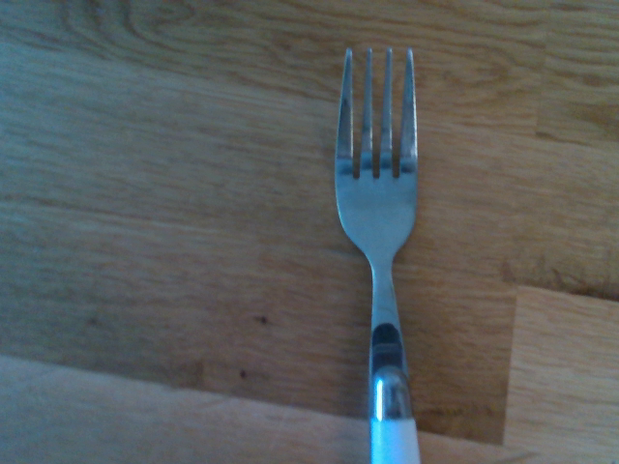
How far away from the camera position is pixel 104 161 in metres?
0.203

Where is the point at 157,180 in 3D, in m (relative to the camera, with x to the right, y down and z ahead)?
(-0.053, -0.016, 0.202)

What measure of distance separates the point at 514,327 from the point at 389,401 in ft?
0.169

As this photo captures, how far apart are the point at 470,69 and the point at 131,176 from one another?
0.408 feet

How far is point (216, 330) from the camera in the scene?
19.3 centimetres

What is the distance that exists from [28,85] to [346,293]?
0.435ft

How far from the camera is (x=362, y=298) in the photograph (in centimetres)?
19.5

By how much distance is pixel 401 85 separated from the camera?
207 mm

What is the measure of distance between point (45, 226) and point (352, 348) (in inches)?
4.35

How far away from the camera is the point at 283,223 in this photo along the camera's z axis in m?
0.199

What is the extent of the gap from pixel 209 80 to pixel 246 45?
0.060ft

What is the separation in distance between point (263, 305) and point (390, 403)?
0.169ft

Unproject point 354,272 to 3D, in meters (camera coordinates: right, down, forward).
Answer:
(0.015, 0.015, 0.197)

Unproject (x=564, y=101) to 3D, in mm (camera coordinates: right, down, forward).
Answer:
(88, -43, 206)

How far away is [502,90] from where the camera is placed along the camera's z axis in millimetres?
207

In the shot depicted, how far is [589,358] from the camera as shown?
0.629 ft

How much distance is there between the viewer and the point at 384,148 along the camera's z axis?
20.1 centimetres

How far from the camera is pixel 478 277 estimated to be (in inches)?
7.72
